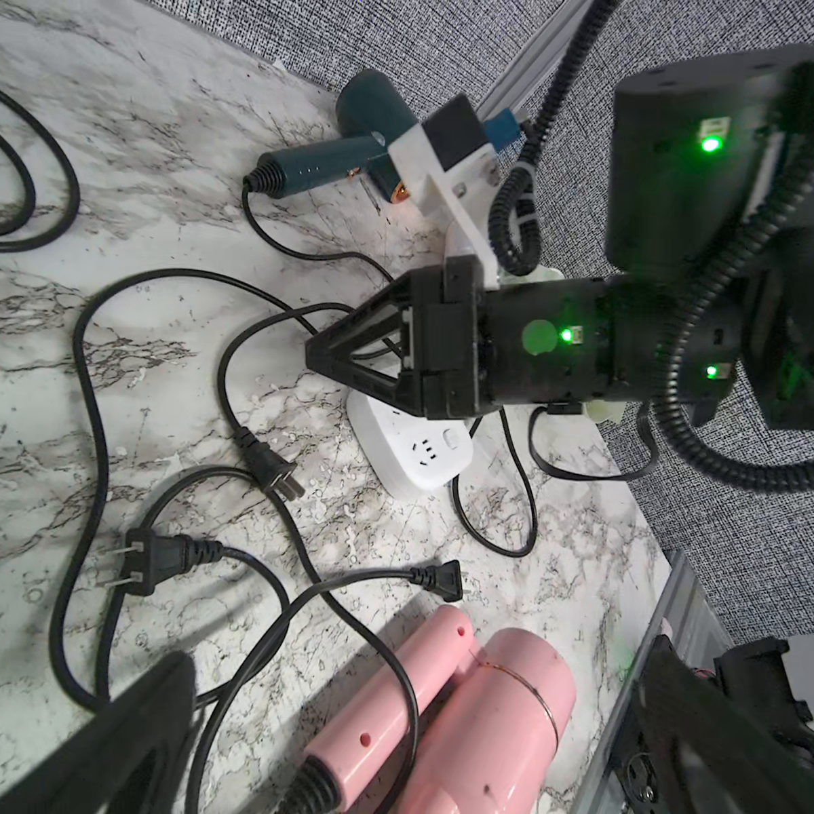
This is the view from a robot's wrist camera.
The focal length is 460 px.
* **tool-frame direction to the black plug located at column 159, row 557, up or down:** down
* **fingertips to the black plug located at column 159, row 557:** 16 cm
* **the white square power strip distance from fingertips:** 25 cm
